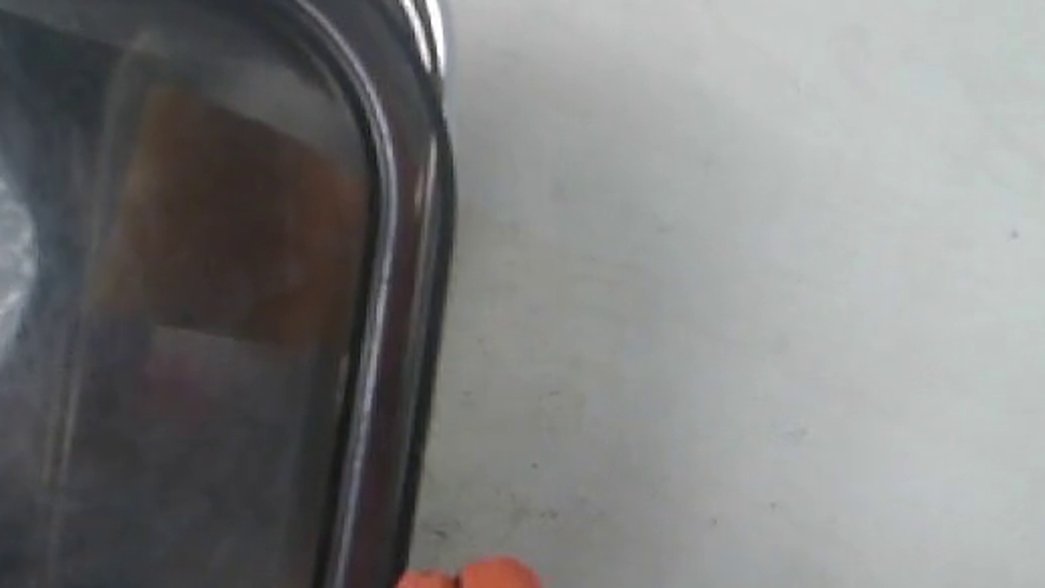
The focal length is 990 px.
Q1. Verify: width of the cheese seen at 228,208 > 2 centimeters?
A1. Yes.

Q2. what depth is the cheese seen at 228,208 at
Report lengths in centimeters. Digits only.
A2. 19.0

